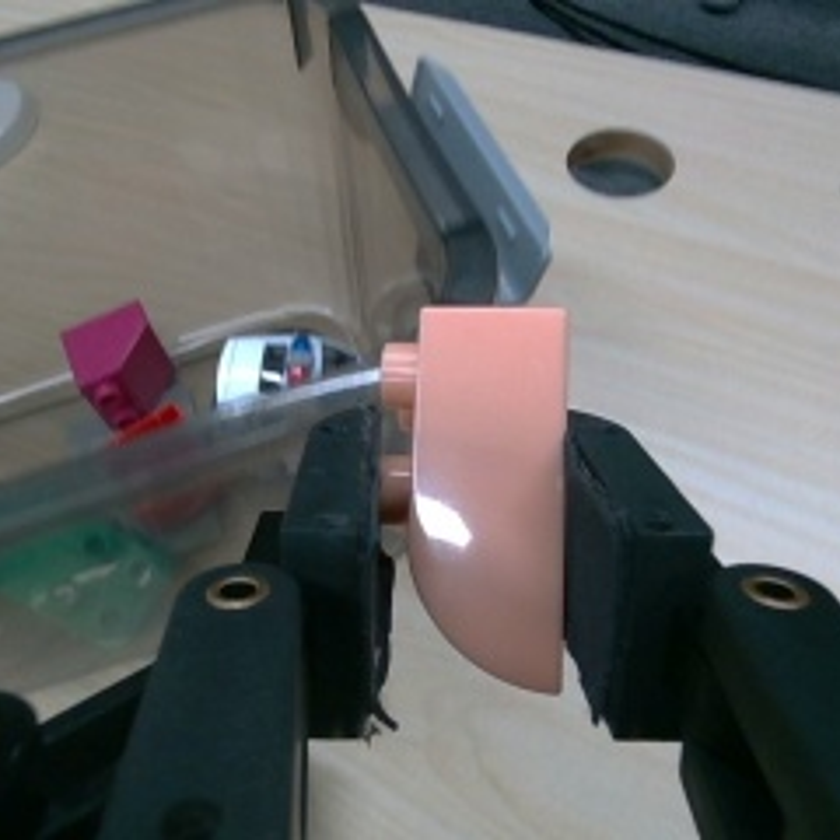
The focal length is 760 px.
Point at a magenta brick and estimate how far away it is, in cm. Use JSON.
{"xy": [117, 355], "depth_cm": 27.6}
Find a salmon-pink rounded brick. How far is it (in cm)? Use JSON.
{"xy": [488, 488], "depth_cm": 10.3}
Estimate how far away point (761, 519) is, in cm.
25.8
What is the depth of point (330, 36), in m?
0.216
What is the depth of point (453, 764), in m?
0.226
